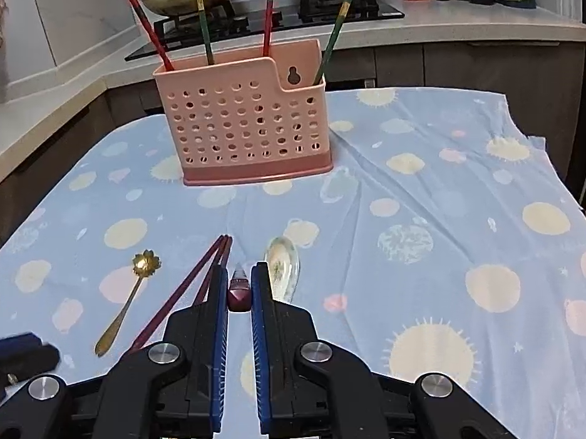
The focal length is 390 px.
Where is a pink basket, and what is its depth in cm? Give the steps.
Location: (246, 119)
Edge pixels: (169, 127), (325, 104)
Size in the image = √((325 − 169)² + (127 − 104)²) = 158 px
Physical size ≈ 17.9 cm
Depth = focal length × physical size ÷ size in the image = 390 × 17.9 ÷ 158 = 44.2 cm
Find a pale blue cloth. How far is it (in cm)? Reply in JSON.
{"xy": [449, 251], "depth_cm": 30.1}
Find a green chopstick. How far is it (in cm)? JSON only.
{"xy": [320, 73], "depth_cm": 42.2}
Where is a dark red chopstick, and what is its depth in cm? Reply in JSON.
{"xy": [139, 11], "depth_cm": 42.6}
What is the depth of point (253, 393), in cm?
23.5
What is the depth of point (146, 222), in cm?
43.1
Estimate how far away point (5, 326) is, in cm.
32.0
